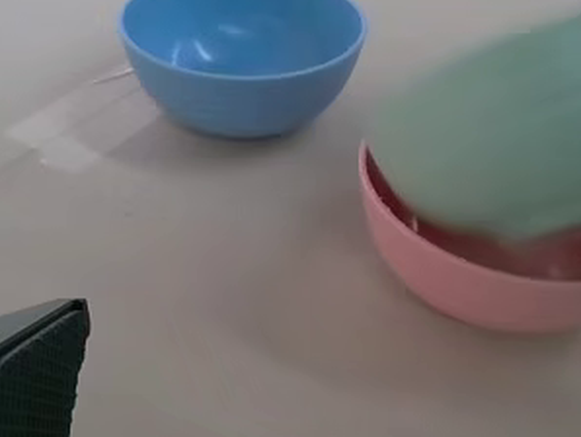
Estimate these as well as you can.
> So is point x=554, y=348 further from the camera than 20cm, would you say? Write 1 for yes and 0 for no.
1
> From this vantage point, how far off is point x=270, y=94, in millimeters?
367
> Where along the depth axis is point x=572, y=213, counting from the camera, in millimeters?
260
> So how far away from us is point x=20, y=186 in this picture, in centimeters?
37.8
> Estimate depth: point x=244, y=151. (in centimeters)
40.5
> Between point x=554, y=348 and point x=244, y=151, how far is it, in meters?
0.184
